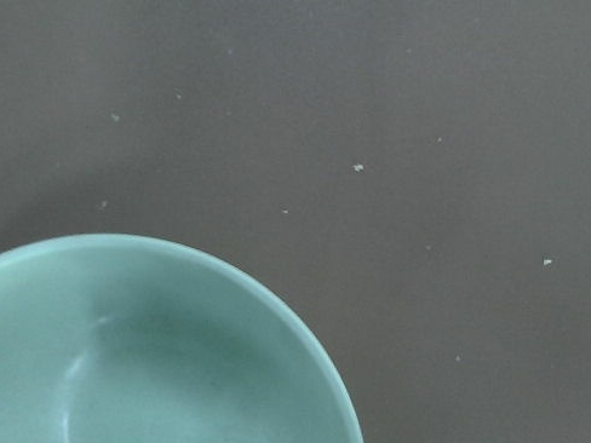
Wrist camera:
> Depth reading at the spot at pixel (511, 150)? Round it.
Maybe 20 cm.
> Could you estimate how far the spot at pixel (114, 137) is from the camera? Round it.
Roughly 20 cm.
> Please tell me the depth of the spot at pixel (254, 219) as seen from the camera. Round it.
It's about 20 cm away.
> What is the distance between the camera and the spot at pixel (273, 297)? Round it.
16 cm.
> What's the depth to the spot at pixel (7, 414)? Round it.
The camera is 18 cm from the spot at pixel (7, 414).
